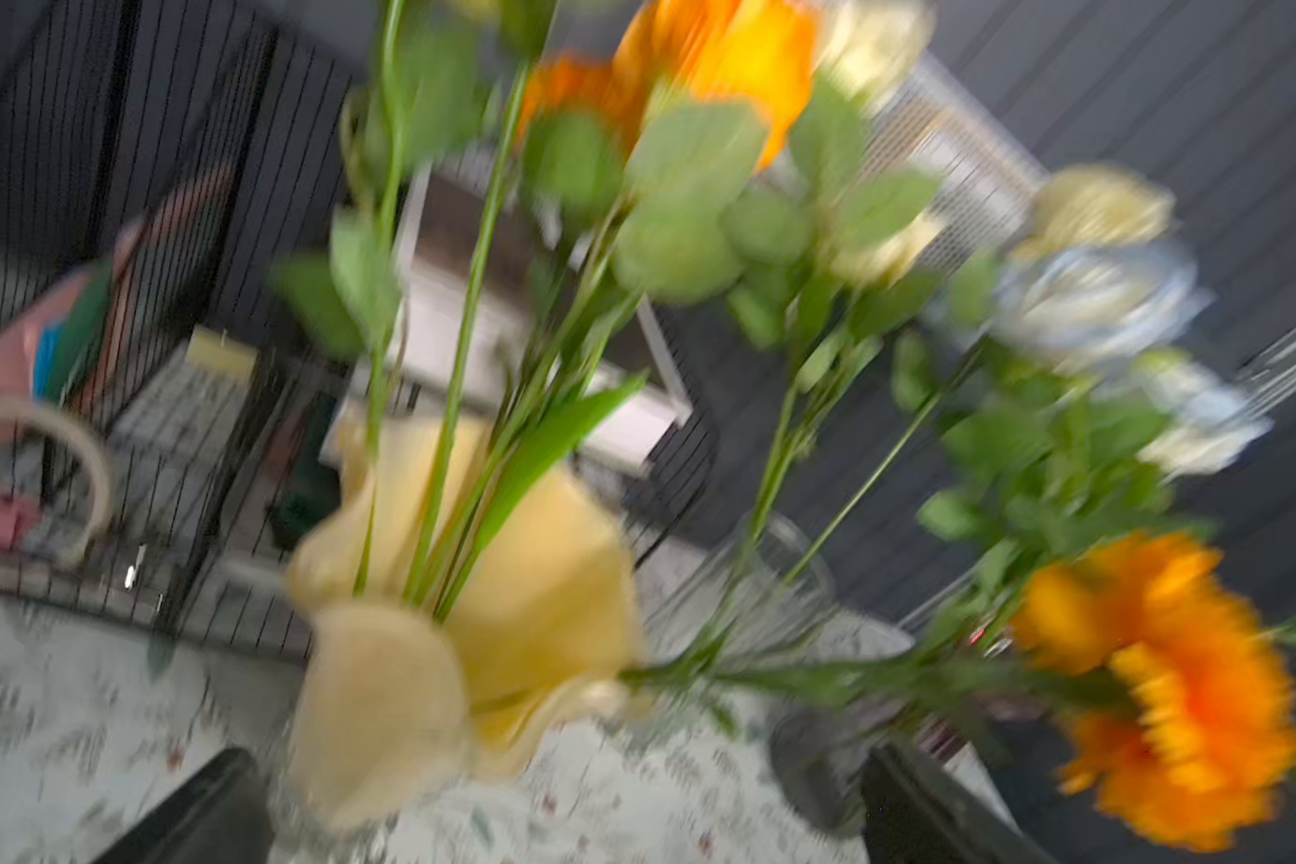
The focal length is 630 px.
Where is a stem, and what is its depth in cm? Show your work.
Position in the image: (519, 84)
Edge pixels: (413, 590), (522, 66)
Apparent size = sqrt((522 - 413)^2 + (590 - 66)^2) = 535 px
Real size: about 20.4 cm
Depth = focal length * real size / apparent size = 630 * 20.4 / 535 = 24.0 cm
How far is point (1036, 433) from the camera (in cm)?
36.6
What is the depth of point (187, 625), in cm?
38.1
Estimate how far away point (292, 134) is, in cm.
49.9
